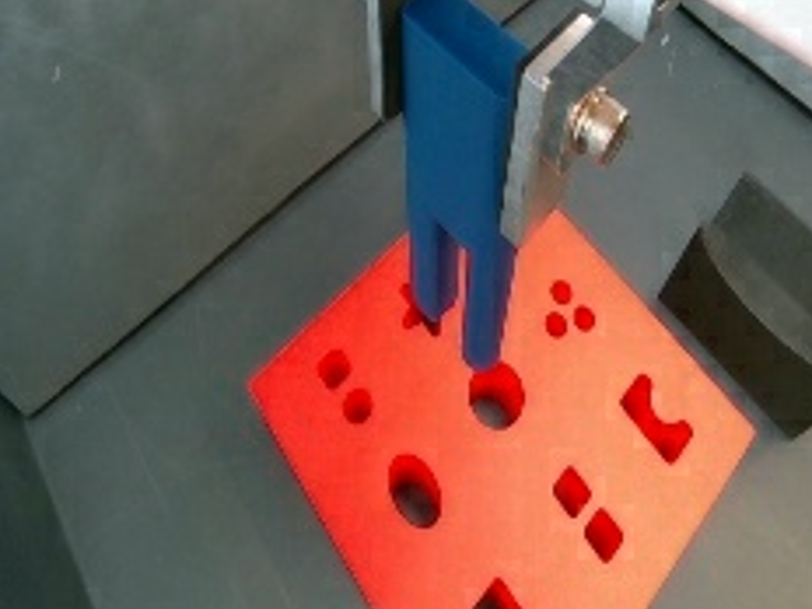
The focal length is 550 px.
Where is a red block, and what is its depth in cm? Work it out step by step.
Position in the image: (509, 526)
Edges: (361, 585), (658, 324)
Size in the image = √((658 − 361)² + (585 − 324)²) = 395 px
Real size ≈ 22.8 cm
Distance = focal length × real size / size in the image = 550 × 22.8 / 395 = 31.7 cm
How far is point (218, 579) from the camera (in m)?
0.348
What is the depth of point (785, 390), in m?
0.375
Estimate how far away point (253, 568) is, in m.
0.351
